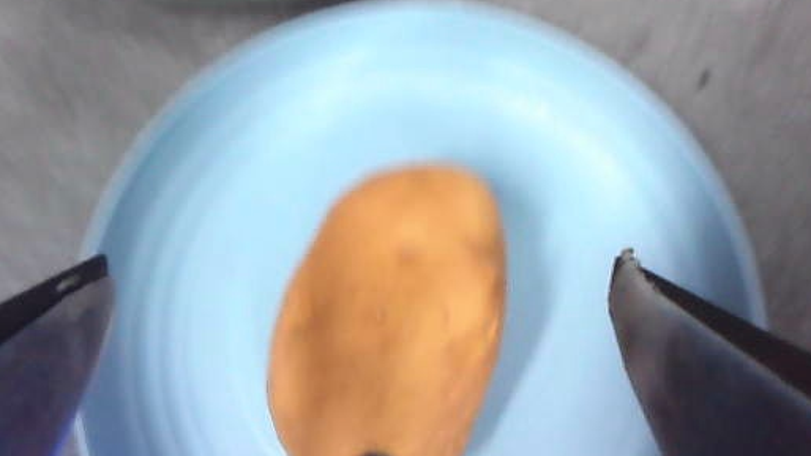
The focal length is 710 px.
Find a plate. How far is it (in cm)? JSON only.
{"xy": [589, 125], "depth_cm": 23.7}
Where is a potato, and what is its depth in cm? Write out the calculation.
Location: (392, 321)
Edge pixels: (275, 328), (500, 328)
Apparent span = 500 - 275 = 225 px
Actual span ≈ 5.8 cm
Distance from the camera = focal length · actual span / apparent span = 710 · 5.8 / 225 = 18.3 cm
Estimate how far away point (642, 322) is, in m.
0.119
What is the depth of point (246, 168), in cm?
25.0
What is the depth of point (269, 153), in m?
0.251
